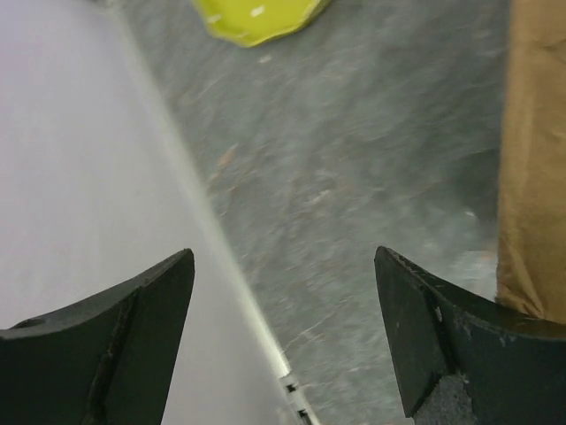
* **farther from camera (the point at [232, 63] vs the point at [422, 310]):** the point at [232, 63]
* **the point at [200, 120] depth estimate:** 406 mm
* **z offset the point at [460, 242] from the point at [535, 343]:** 206 mm
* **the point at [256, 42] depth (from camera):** 320 mm
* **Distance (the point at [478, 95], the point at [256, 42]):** 196 mm
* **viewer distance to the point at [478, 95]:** 241 mm
